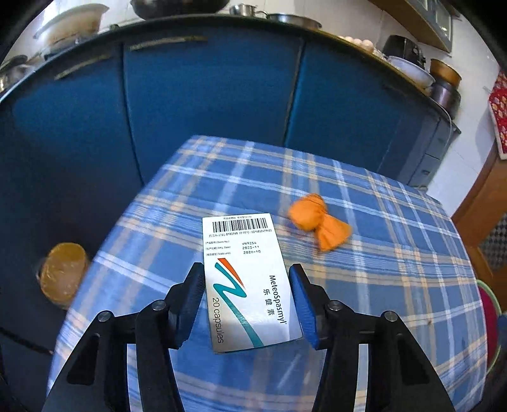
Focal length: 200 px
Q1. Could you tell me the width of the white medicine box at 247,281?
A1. ~4.9 cm

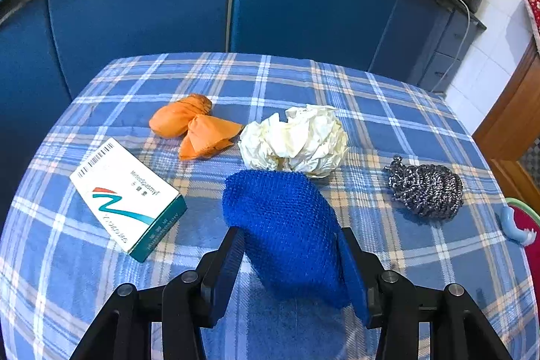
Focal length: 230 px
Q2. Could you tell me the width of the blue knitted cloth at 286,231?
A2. ~5.2 cm

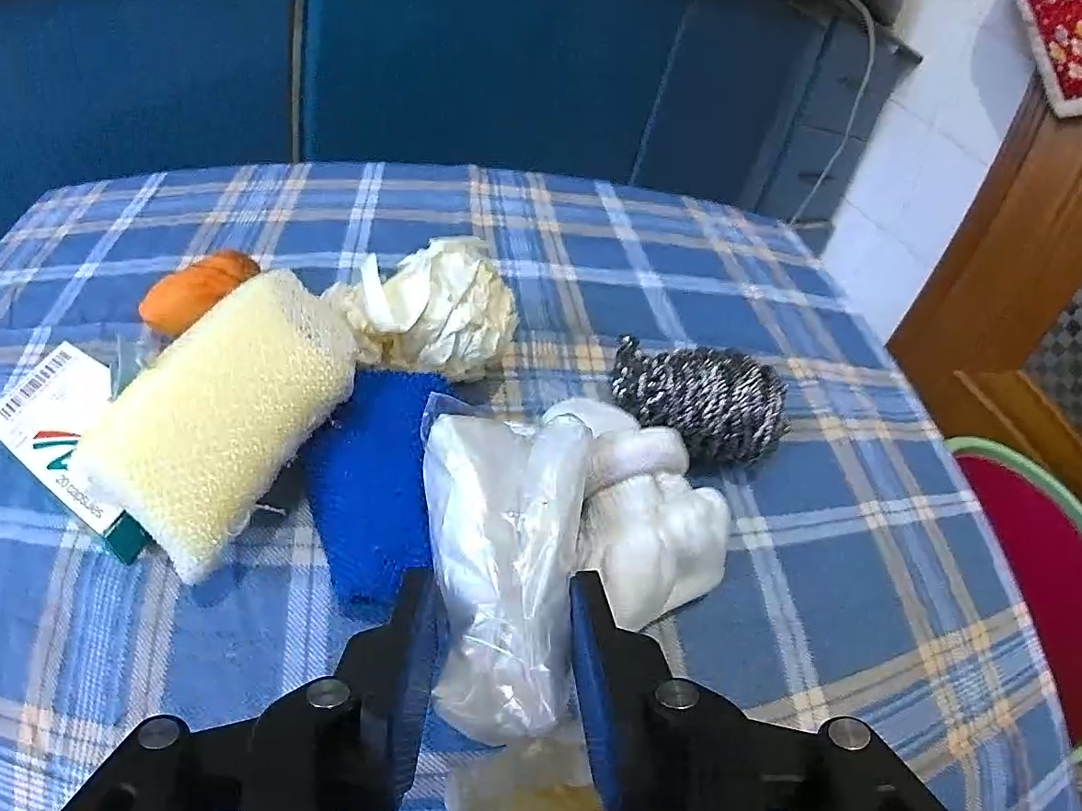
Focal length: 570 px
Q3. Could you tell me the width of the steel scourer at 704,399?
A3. ~4.2 cm

